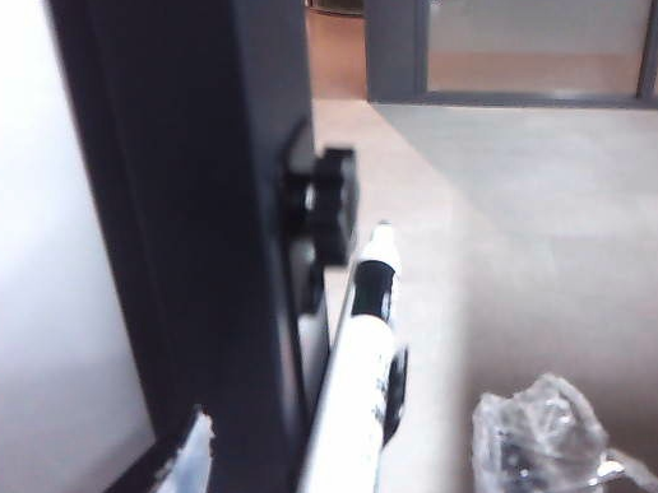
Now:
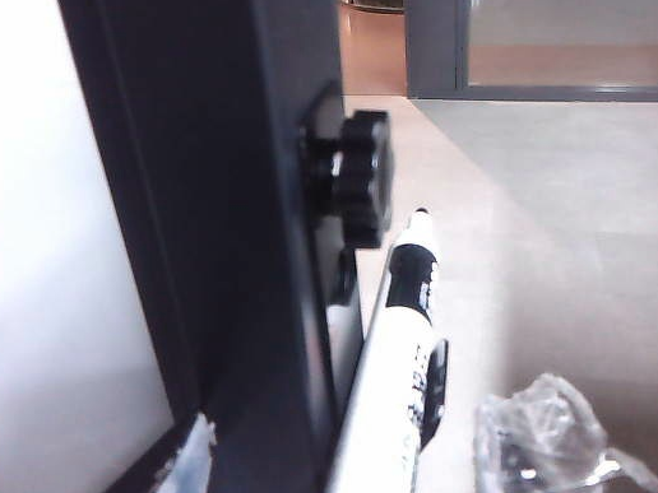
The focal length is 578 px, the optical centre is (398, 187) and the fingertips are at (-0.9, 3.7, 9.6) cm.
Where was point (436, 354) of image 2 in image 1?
[397, 362]
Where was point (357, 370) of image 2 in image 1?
[325, 375]
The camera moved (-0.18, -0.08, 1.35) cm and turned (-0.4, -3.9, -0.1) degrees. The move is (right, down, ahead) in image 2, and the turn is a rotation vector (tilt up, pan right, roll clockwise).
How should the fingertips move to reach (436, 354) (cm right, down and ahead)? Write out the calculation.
Same point in image 1: (397, 362)
Lens distortion: small
Corrected for the turn = (397, 362) rotated by (0.4, 3.9, 0.1) degrees = (436, 358)
Parallax in y = 358 - 354 = 4 px, too small to triangulate
Estimated depth ~ 12.3 cm
Right of the camera = (x - centre x) * depth / focal length = (436 - 398) * 12.3 / 578 = 0.8 cm
Down from the camera = (y - centre y) * depth / focal length = (354 - 187) * 12.3 / 578 = 3.6 cm
Offset = (right, down, depth) - fingertips = (0.8, 3.6, 12.3) - (-0.9, 3.7, 9.6) = (1.7, -0.1, 2.7) cm
Would closing now pinch that exact spot? no
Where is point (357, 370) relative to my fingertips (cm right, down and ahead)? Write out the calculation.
Same point in image 1: (325, 375)
Lens distortion: small
Corrected for the turn = (325, 375) rotated by (0.4, 3.9, 0.1) degrees = (364, 369)
Parallax in x = 364 - 357 = 7 px, too small to triangulate
Estimated depth ~ 11.7 cm
Right of the camera = (x - centre x) * depth / focal length = (357 - 398) * 11.7 / 578 = -0.8 cm
Down from the camera = (y - centre y) * depth / focal length = (370 - 187) * 11.7 / 578 = 3.7 cm
Offset = (right, down, depth) - fingertips = (-0.8, 3.7, 11.7) - (-0.9, 3.7, 9.6) = (0.1, 0.0, 2.1) cm
Would closing now pinch that exact spot? no
